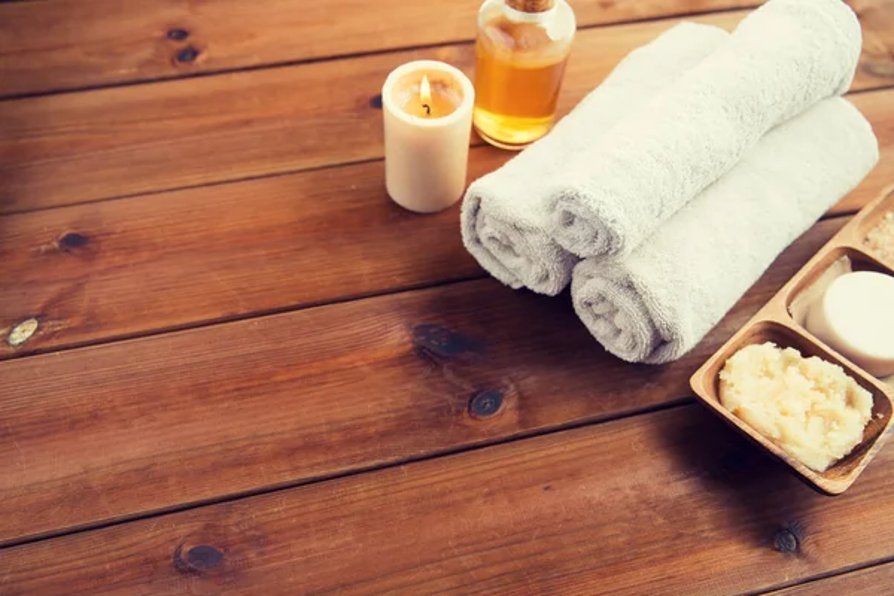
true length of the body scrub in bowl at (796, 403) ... 9 cm
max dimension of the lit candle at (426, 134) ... 10 cm
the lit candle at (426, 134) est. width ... 6 cm
